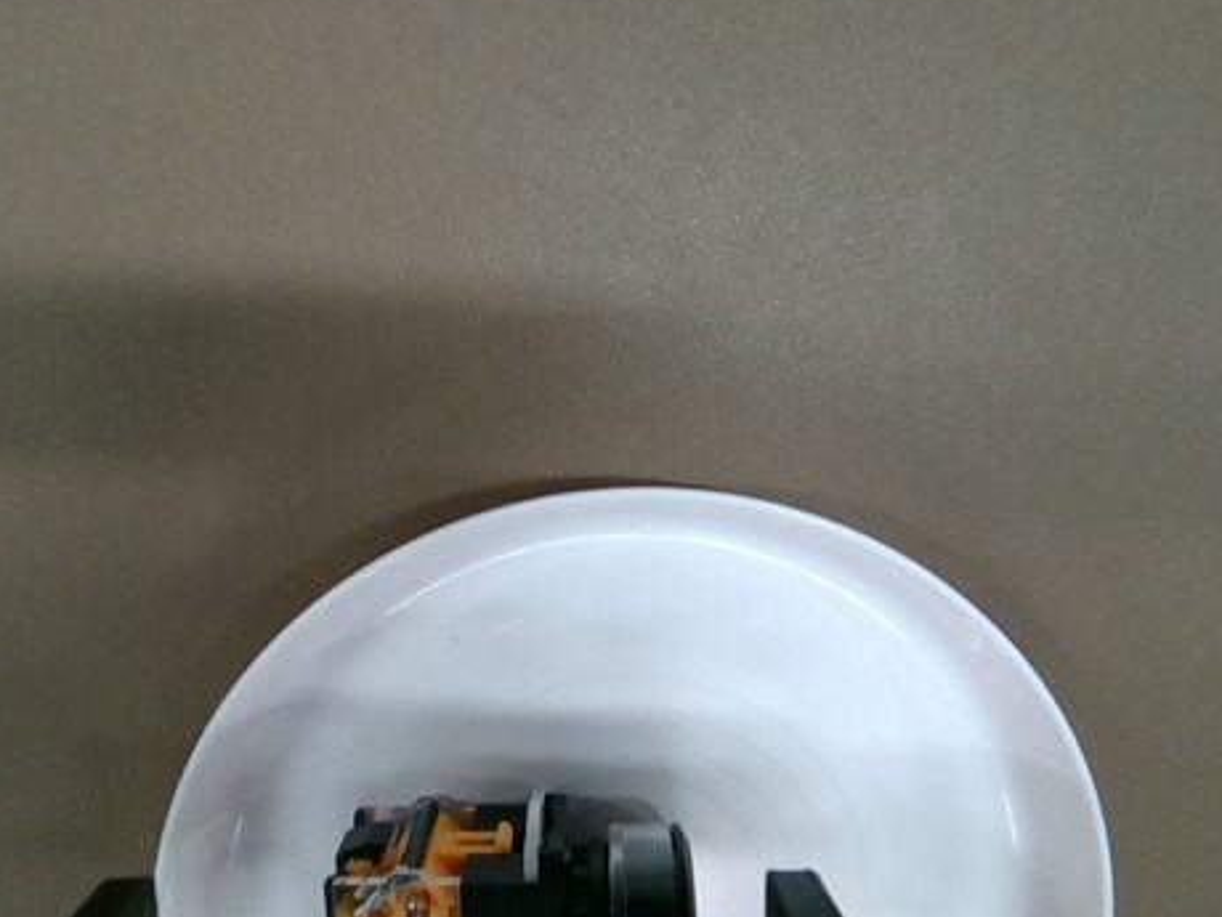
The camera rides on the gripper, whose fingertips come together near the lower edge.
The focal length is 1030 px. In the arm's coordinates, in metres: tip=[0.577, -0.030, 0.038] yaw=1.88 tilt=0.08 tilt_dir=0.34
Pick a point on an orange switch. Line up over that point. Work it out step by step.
Orange switch: at (500, 915)
Where the gripper would land: (472, 772)
Offset right in the image ≈ 0.006 m
Offset up in the image ≈ -0.014 m
Image right, in the arm's axes = (cos(yaw), sin(yaw)) = (cos(1.88), sin(1.88)) = (-0.304, 0.953)
Image up, in the arm's axes = (-sin(yaw), cos(yaw)) = (-0.953, -0.304)
Move = offset right × image right + offset up × image up = 0.006 × (-0.304, 0.953) + (-0.014) × (-0.953, -0.304) = (0.012, 0.010) m
Goal = tip + move = (0.577, -0.030) + (0.012, 0.010) = (0.589, -0.020) m
Length of the move = √(0.012² + 0.010²) = 0.016 m
Lined up before moving (within 0.02 m)? 0.016 < 0.02, so yes
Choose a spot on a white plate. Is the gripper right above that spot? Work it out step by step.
White plate: at (739, 647)
Where the gripper would land: (472, 772)
Offset right in the image ≈ 0.052 m
Offset up in the image ≈ 0.027 m
Image right, in the arm's axes = (cos(yaw), sin(yaw)) = (cos(1.88), sin(1.88)) = (-0.304, 0.953)
Image up, in the arm's axes = (-sin(yaw), cos(yaw)) = (-0.953, -0.304)
Move = offset right × image right + offset up × image up = 0.052 × (-0.304, 0.953) + 0.027 × (-0.953, -0.304) = (-0.042, 0.041) m
Goal = tip + move = (0.577, -0.030) + (-0.042, 0.041) = (0.535, 0.011) m
Length of the move = √((-0.042)² + 0.041²) = 0.059 m
Lined up (within 0.02 m)? 0.059 ≥ 0.02, so no
